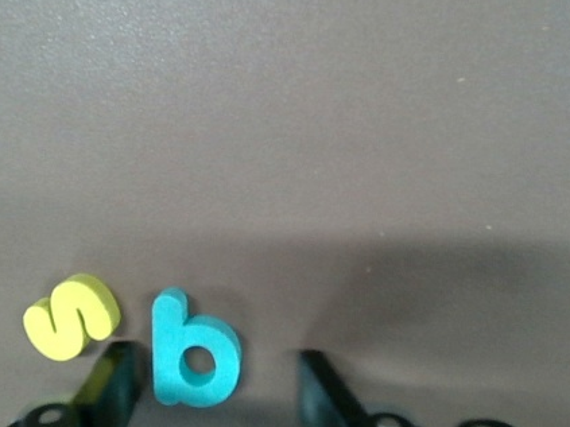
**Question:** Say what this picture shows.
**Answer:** A yellow letter that looks like an s or a tilted n and a blue letter b lie on a plain grey-brown surface, with dark gripper fingers at the bottom edge.

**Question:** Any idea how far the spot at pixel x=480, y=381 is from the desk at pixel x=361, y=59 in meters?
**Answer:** It comes to 0.097 metres.

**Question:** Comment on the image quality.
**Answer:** The image is slightly soft and grainy, with dim, uneven lighting.

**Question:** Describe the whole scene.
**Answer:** A camera looks down on a mostly bare grey-brown surface with a few tiny pale specks. Two chunky toy letters, one yellow and one blue, lie at the lower left near the black fingers of a gripper. A soft shadow spreads across the lower part of the surface.

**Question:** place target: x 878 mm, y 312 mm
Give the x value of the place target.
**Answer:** 878 mm

